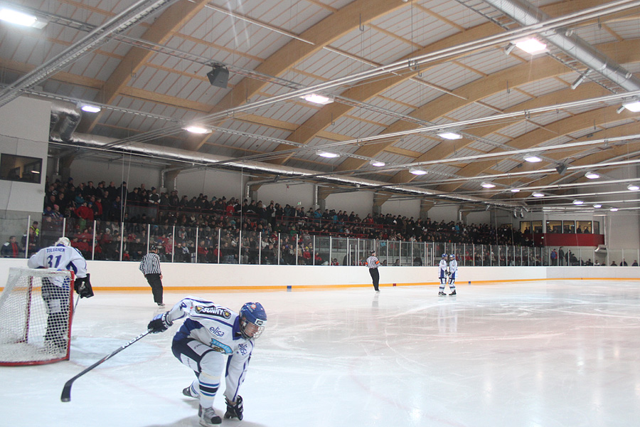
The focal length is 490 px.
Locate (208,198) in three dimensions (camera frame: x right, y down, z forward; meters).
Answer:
(-5.19, -0.71, 22.91)

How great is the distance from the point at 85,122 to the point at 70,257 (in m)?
13.5

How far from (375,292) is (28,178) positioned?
36.1ft

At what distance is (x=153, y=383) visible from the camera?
4320 mm

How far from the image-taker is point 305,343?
657 centimetres

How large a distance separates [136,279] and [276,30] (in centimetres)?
803

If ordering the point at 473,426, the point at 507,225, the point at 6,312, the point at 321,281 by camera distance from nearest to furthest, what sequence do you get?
the point at 473,426, the point at 6,312, the point at 321,281, the point at 507,225

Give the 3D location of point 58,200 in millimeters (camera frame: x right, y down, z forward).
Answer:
(-7783, -392, 14727)

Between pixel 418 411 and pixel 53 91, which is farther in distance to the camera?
pixel 53 91

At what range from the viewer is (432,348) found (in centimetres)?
642

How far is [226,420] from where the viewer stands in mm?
3441

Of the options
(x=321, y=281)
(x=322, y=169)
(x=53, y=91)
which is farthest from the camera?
(x=322, y=169)

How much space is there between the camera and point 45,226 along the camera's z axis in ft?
40.0

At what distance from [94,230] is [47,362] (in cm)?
907

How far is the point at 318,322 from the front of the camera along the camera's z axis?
8.77 metres

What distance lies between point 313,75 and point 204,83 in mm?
3596

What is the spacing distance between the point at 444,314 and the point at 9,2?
10264 mm

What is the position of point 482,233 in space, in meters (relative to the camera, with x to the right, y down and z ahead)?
(11.60, 1.40, 35.31)

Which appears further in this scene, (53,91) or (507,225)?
(507,225)

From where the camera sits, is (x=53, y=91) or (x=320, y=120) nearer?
(x=53, y=91)

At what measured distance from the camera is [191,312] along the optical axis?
348 cm

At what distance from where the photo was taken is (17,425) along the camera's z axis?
126 inches

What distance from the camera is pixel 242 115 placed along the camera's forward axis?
1820 cm
